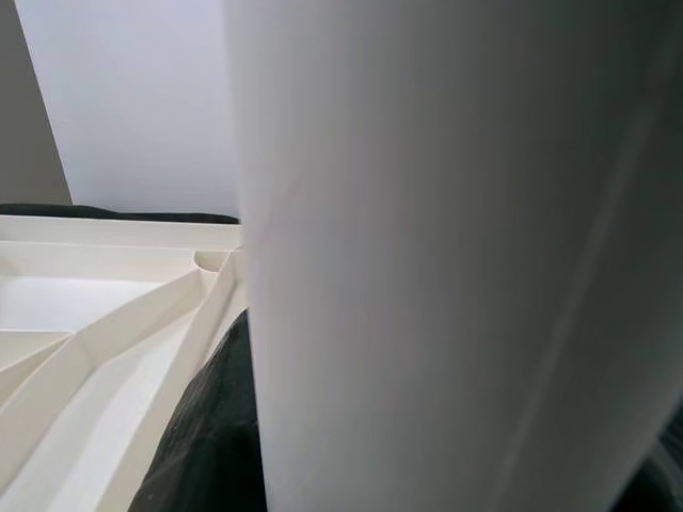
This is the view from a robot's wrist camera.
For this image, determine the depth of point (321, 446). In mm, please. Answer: Maybe 63 mm.
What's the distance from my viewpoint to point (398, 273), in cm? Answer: Approximately 5.2 cm.
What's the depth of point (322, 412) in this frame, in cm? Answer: That's 6.0 cm.
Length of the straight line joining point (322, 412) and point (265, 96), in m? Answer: The distance is about 0.049 m.
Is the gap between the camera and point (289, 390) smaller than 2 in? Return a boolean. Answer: False
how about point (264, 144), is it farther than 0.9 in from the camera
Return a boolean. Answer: True
